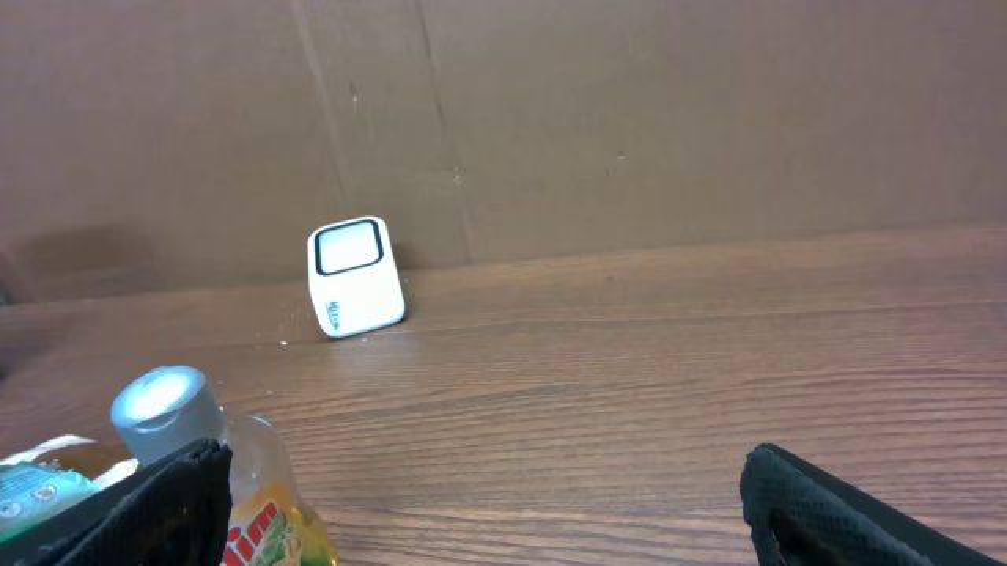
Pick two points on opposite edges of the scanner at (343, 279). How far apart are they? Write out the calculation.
Real size ≈ 8.9 cm
Edges: (309, 288), (395, 266)
Size in pixels = sqrt((395 - 309)^2 + (288 - 266)^2) = 89 px
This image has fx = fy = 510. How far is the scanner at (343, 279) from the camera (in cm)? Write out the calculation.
Distance = focal length * real size / size in pixels = 510 * 8.9 / 89 = 51.0 cm
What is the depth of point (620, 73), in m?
0.538
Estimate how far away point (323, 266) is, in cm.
54.1
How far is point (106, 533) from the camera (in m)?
0.066
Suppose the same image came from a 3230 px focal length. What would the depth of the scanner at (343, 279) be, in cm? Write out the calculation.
Distance = focal length * real size / size in pixels = 3230 * 8.9 / 89 = 323.0 cm
